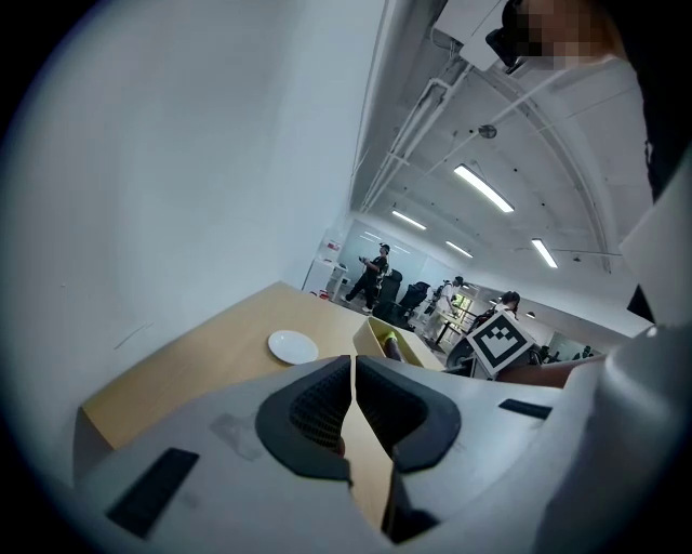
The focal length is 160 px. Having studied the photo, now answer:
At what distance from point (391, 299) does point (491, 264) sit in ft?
14.511

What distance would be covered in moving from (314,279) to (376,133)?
2.689 meters

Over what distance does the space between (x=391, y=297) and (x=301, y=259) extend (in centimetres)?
164.3

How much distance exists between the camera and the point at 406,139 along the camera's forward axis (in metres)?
1.578

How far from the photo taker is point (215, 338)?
333 mm

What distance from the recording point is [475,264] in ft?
14.633

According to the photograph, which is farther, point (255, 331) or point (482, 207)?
point (482, 207)

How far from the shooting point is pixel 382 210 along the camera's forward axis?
15.134 feet

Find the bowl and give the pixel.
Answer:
(375, 335)

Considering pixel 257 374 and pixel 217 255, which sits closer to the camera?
pixel 257 374

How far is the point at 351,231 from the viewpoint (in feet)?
15.991

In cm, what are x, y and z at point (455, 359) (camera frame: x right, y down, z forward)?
(125.5, 97.6, 158.7)

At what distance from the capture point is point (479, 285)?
4.387m

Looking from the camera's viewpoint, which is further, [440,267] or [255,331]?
[440,267]

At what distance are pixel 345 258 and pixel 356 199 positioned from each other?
1.805 m

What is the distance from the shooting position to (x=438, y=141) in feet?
6.760

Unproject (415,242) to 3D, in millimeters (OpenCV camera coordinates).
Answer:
(2043, -1017, 4690)

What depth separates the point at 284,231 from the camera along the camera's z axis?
74.3 centimetres
